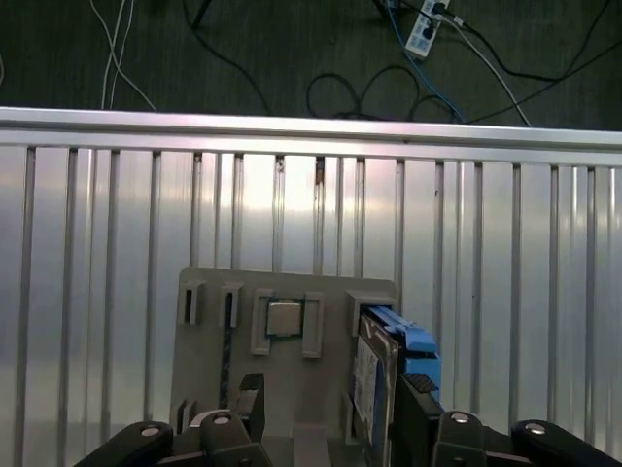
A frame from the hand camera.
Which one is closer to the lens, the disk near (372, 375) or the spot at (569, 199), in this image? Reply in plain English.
In this photo, of the disk near (372, 375) and the spot at (569, 199), the one closer to the camera is the disk near (372, 375).
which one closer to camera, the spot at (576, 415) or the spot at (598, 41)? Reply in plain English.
Looking at the spot at (576, 415) and the spot at (598, 41), what sits nearer the lens is the spot at (576, 415).
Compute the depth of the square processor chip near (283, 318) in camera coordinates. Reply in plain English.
In camera coordinates, the square processor chip near (283, 318) has a depth of 36 centimeters.
